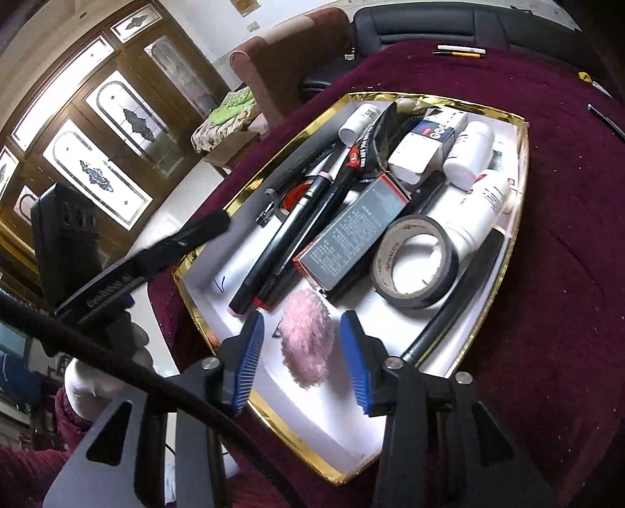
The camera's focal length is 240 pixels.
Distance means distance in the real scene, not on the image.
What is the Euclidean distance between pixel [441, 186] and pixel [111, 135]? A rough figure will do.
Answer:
Roughly 2.94 metres in a straight line.
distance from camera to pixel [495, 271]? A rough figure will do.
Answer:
It's about 0.11 metres away.
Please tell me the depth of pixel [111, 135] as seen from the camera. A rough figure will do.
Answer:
Depth: 1.73 metres.
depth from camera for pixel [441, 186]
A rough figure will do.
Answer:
It's about 0.17 metres away.
